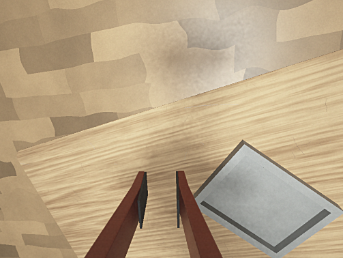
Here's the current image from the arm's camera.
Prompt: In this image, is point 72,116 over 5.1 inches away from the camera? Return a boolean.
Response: True

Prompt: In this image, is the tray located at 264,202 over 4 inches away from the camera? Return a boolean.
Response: True

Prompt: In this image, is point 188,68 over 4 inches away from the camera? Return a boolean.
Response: True

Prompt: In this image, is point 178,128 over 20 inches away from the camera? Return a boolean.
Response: False

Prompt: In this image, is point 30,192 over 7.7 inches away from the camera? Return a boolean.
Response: True

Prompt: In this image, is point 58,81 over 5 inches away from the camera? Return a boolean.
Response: True

